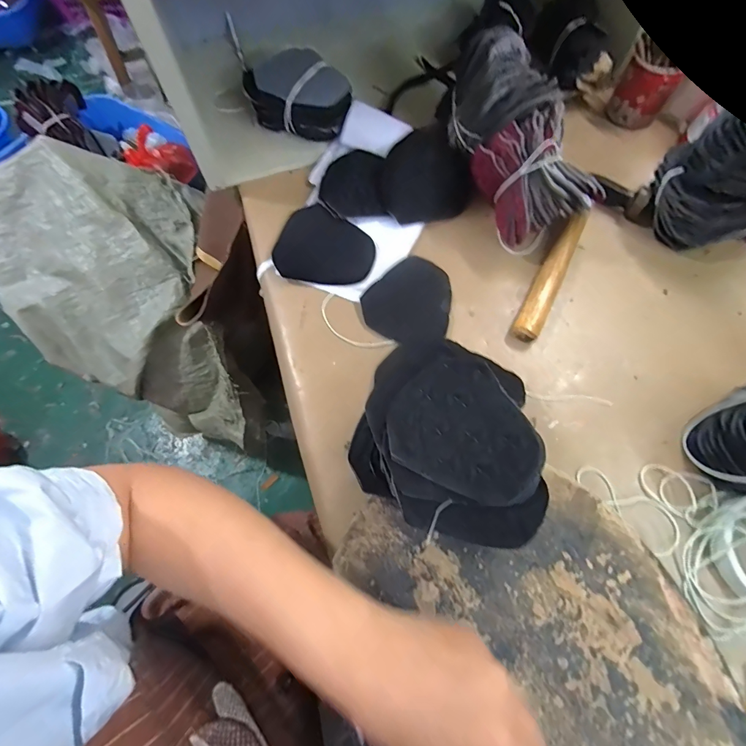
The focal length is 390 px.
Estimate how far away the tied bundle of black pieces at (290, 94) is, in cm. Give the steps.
Edge pixels: (245, 94), (352, 94)
Physical size: about 13.5 cm
Size in the image = 352 - 245 = 107 px
Distance = focal length * physical size / size in the image = 390 * 13.5 / 107 = 49.2 cm
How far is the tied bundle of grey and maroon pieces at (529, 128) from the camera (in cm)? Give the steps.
Edge pixels: (477, 32), (571, 215)
Physical size: about 21.8 cm
Size in the image = sqrt((571 - 477)^2 + (215 - 32)^2) = 206 px
Distance = focal length * physical size / size in the image = 390 * 21.8 / 206 = 41.3 cm
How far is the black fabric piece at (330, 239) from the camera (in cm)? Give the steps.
Edge pixels: (271, 252), (375, 252)
Physical size: about 11.9 cm
Size in the image = 375 - 271 = 104 px
Distance = focal length * physical size / size in the image = 390 * 11.9 / 104 = 44.6 cm
